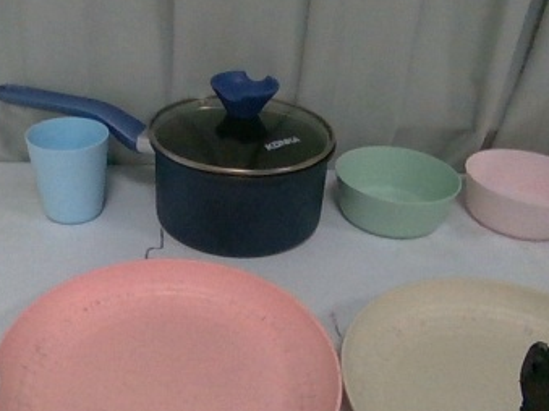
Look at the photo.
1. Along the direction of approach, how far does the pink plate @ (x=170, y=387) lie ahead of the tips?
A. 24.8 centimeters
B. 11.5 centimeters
A. 24.8 centimeters
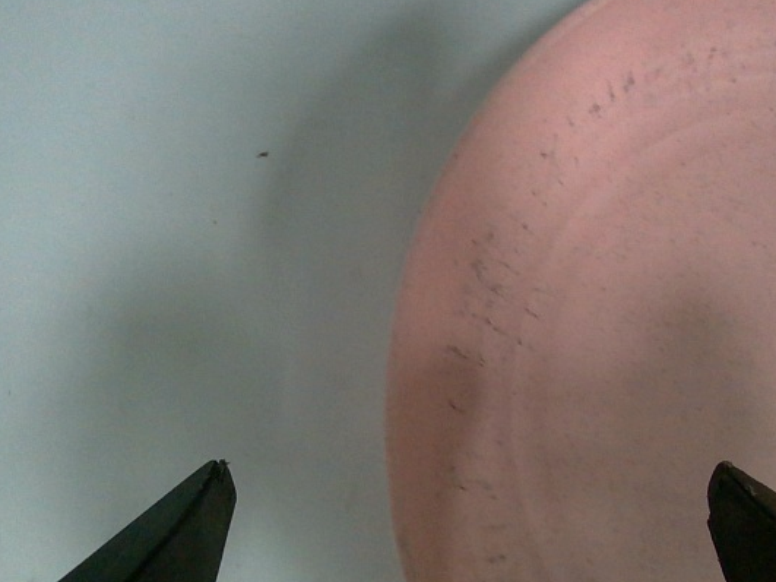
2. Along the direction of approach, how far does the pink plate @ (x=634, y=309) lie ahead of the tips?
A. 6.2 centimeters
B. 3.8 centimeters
A. 6.2 centimeters
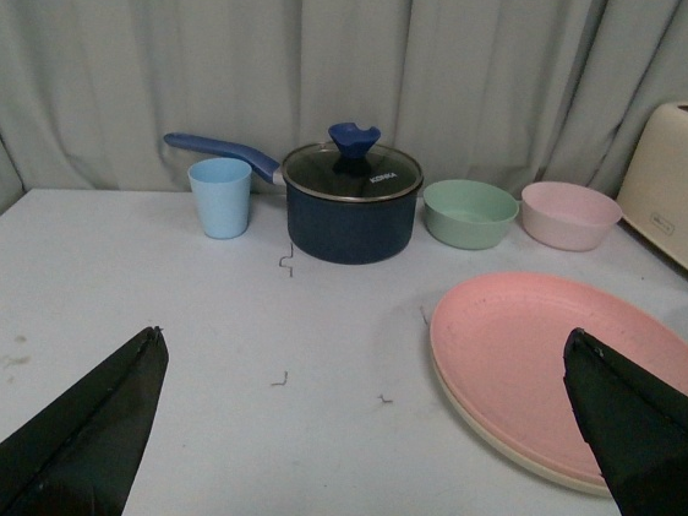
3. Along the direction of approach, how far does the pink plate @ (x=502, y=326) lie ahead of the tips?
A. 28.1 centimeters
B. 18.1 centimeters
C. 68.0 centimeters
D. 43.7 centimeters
A. 28.1 centimeters
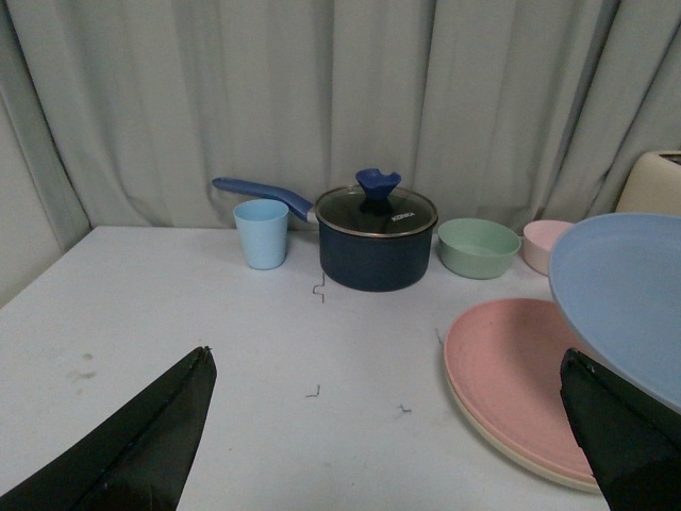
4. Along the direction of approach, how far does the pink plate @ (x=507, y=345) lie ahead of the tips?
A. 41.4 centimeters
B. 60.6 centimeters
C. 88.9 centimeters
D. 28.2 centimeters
D. 28.2 centimeters
